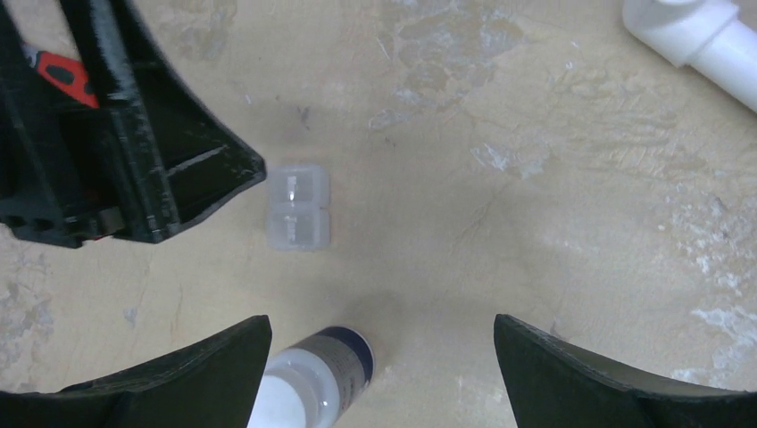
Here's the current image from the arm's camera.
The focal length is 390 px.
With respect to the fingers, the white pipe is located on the right.
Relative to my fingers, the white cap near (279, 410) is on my left.
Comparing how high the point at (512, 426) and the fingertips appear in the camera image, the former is lower.
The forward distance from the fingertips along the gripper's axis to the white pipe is 11.8cm.
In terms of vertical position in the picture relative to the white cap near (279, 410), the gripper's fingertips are further up.
